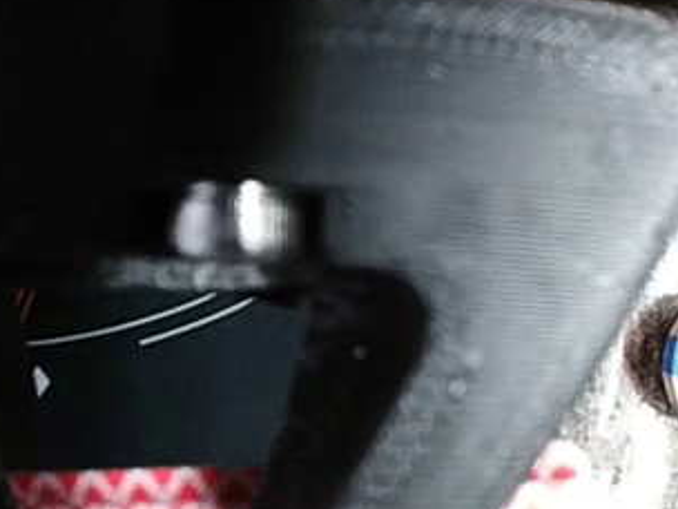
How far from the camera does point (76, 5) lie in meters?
0.03

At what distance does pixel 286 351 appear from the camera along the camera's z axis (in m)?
0.21

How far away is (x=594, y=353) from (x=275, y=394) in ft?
0.60

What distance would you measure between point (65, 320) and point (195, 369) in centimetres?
4.2

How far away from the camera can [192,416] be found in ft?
0.70

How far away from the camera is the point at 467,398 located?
0.04 meters

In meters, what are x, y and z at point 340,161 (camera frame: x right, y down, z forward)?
(0.000, -0.004, 0.034)

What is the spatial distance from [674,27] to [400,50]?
0.01 m

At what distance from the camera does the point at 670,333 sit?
20.0 centimetres

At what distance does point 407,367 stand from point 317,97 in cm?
1.4

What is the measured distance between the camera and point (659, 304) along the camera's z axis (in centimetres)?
21.3

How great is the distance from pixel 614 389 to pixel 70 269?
0.20m

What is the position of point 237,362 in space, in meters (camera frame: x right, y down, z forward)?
(-0.029, 0.031, 0.215)

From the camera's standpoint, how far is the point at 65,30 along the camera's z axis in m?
0.03

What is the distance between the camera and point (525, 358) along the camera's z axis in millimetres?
37

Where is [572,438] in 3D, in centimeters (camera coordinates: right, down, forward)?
(6.9, 5.2, 21.2)

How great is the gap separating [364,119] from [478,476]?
0.02 m

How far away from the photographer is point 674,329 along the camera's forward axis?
19.9 centimetres
